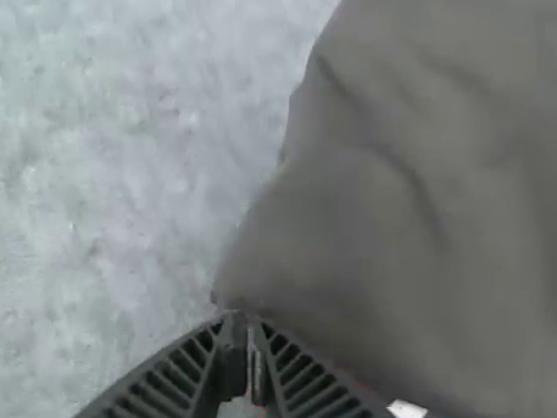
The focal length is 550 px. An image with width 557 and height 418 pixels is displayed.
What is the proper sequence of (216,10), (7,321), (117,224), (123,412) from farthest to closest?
1. (216,10)
2. (117,224)
3. (7,321)
4. (123,412)

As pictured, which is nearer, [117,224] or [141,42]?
[117,224]

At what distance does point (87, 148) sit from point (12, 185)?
0.115 ft

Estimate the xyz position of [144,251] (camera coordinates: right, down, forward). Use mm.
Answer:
(-56, 18, 230)

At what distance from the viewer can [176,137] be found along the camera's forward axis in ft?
0.859

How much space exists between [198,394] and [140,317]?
4.72 inches

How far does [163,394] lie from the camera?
0.341ft

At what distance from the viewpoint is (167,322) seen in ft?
0.713

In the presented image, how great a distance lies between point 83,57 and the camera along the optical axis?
0.903 ft

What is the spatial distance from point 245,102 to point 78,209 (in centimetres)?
9.8

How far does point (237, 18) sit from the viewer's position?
31.0 cm

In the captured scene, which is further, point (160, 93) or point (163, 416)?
point (160, 93)

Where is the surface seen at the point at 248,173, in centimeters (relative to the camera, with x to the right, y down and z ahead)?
(-1.4, -1.7, 25.9)

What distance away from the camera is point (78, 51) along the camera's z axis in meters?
0.277

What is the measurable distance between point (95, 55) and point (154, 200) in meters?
0.087

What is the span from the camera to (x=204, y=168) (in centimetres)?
25.6

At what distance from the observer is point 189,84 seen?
0.916 ft
